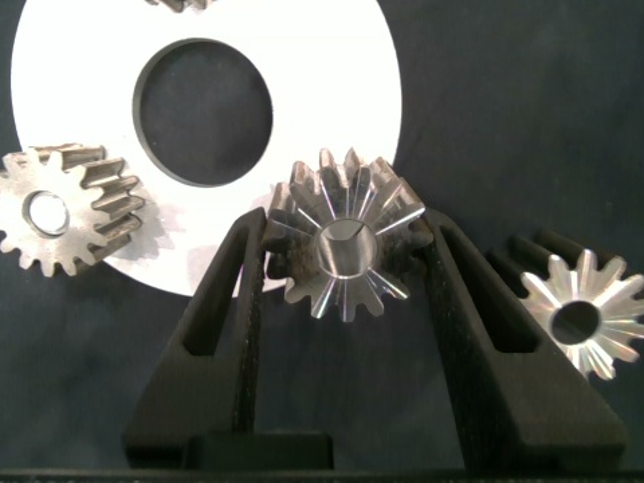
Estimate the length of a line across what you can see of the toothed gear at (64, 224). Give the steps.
Physical size ≈ 4.1 cm
Endpoints: (57, 147), (69, 274)
Size in pixels = sqrt((69 - 57)^2 + (274 - 147)^2) = 128 px
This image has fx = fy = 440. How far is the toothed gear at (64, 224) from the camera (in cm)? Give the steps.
Depth = focal length * physical size / size in pixels = 440 * 4.1 / 128 = 14.1 cm
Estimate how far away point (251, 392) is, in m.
0.087
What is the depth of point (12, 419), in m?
0.203
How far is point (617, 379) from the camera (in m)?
0.177
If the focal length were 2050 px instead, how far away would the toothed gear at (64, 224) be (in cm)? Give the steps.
Depth = focal length * physical size / size in pixels = 2050 * 4.1 / 128 = 65.7 cm
